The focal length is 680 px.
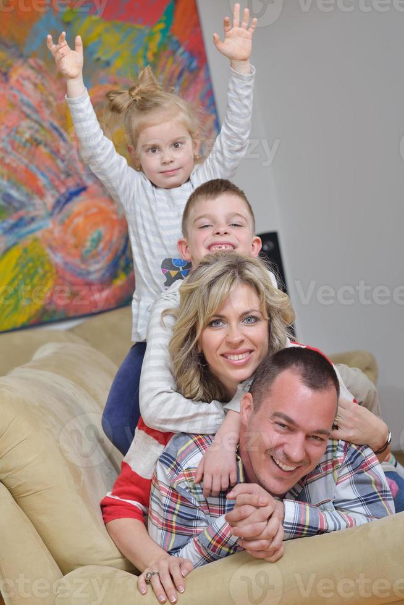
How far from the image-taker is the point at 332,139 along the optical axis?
3.40m

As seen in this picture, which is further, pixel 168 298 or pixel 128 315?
pixel 128 315

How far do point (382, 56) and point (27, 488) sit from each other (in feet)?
8.07

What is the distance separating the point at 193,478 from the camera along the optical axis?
4.86 ft

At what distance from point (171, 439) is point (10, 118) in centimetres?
174

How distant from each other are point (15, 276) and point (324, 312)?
5.49 ft

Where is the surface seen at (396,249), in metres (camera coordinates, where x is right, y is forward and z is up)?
(0.91, 3.18, 0.25)

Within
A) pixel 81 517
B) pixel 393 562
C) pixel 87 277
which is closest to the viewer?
pixel 393 562

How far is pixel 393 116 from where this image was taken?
3.07 meters

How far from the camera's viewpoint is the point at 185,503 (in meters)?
1.49

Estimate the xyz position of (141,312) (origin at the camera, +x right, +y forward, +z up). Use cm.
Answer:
(-18, 205, -3)

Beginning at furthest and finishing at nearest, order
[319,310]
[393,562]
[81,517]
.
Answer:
[319,310]
[81,517]
[393,562]

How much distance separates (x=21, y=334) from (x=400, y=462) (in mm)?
1864

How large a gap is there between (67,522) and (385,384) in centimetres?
219

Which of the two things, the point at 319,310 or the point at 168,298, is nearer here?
the point at 168,298

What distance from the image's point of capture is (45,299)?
2.93m

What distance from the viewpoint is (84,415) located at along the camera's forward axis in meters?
1.98

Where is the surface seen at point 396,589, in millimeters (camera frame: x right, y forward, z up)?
(366, 1292, -541)

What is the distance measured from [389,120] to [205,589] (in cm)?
240

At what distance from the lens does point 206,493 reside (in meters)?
1.46

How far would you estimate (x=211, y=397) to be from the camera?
5.39 ft

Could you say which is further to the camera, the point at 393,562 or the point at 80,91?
the point at 80,91

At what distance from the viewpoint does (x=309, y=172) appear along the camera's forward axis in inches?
141
